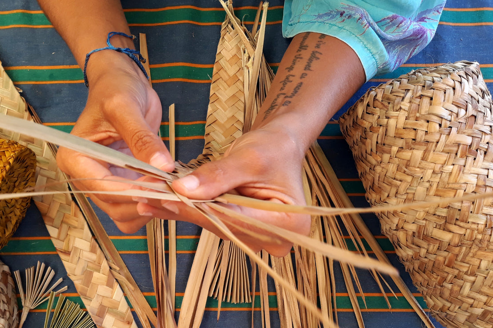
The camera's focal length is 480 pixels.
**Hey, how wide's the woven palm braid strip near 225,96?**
3.9 centimeters

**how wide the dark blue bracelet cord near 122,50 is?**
5.7 centimeters

